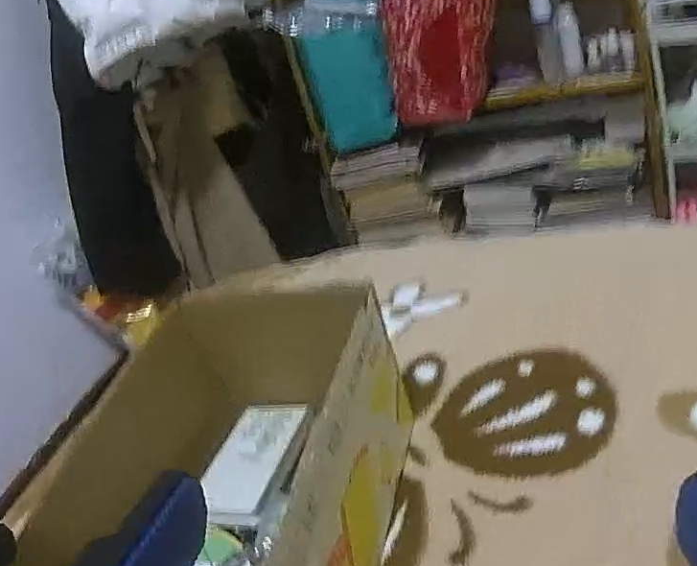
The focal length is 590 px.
whats closer to the camera pixel 574,106 or pixel 395,496
pixel 395,496
From the camera, how far is the wooden shelf at 565,92 in m?
1.033 m
How much distance separates the camera from pixel 382,488 in m?
0.318 m
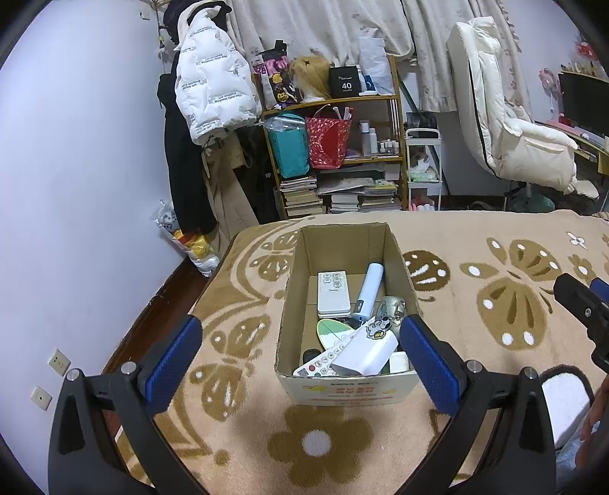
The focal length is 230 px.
whats closer to the camera the white jacket at 213,88 or the pale blue tube at 368,289
the pale blue tube
From the camera, how far is the shelf at 371,160 in m?
1.101 m
How much distance separates the camera from the tan patterned blanket at 495,244 in m?
0.408 m
